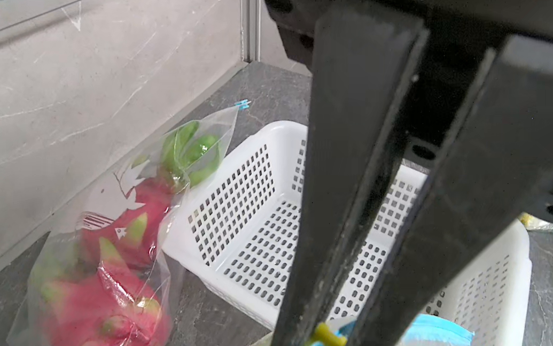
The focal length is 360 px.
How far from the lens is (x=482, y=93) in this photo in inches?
2.35

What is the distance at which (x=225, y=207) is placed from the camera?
45.7cm

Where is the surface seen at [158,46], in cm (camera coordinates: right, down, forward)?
(-21.1, -20.8, 66.5)

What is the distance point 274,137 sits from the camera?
20.34 inches

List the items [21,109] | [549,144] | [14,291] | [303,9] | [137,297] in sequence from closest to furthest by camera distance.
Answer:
[549,144] → [303,9] → [137,297] → [14,291] → [21,109]

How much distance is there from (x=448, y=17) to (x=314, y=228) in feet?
0.138

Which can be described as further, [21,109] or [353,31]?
[21,109]

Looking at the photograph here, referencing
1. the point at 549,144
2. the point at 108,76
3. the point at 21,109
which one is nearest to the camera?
the point at 549,144

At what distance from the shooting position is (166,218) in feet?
1.186

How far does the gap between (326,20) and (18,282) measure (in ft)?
1.701

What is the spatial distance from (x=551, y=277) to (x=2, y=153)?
0.738 metres

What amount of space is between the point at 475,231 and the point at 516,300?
35.1cm

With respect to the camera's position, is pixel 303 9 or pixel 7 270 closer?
pixel 303 9

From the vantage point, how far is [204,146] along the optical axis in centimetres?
39.3

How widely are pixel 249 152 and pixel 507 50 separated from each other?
0.427 meters

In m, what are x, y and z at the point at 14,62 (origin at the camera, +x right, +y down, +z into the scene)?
(-0.315, -0.121, 0.447)

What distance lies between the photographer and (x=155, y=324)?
0.315 meters

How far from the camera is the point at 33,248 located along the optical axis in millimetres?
474

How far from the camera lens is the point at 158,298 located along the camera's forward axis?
0.329 metres

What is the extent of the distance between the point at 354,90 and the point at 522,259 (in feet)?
1.307

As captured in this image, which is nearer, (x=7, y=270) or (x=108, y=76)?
(x=7, y=270)

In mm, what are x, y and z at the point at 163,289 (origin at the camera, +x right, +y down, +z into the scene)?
(-108, 106, 337)

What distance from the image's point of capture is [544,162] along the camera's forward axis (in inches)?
2.22
